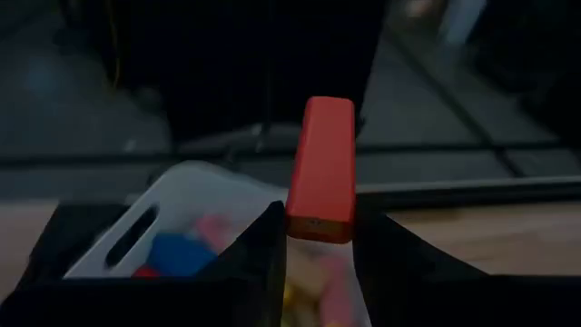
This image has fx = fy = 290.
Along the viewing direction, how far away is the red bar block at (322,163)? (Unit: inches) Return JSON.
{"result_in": 4.5}

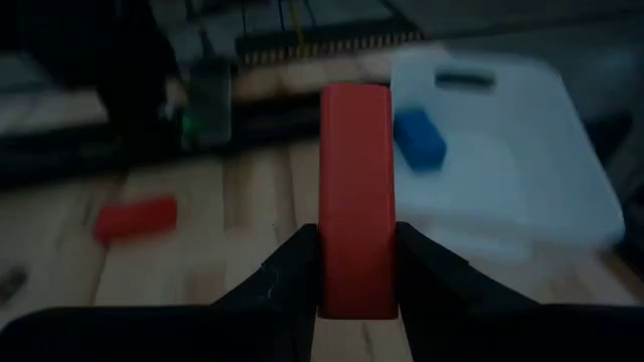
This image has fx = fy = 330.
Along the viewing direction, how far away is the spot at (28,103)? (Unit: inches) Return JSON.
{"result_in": 16.5}

